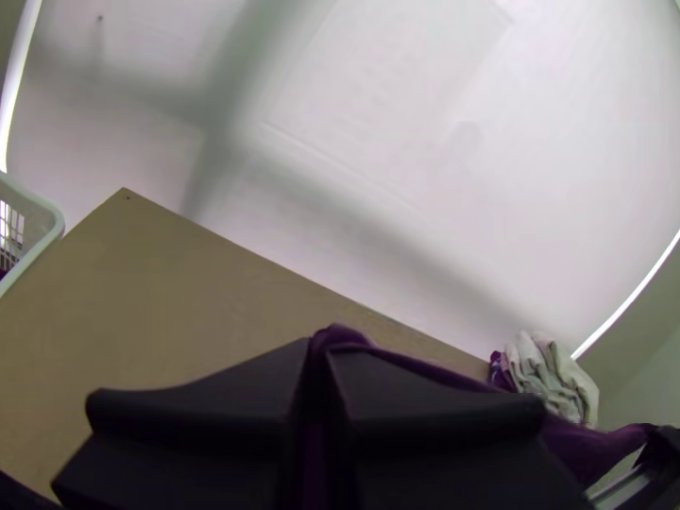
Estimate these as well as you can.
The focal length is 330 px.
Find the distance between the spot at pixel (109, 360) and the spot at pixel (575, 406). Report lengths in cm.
Somewhere around 90.7 cm.
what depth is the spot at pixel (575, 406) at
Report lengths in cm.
That's 56.7 cm.
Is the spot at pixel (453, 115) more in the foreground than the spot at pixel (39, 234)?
no
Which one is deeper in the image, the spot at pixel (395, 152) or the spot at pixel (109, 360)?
That would be the spot at pixel (395, 152).
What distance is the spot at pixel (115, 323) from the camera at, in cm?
It's roughly 31.0 cm from the lens.
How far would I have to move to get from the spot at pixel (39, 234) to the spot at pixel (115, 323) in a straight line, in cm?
Looks like 25.7 cm.
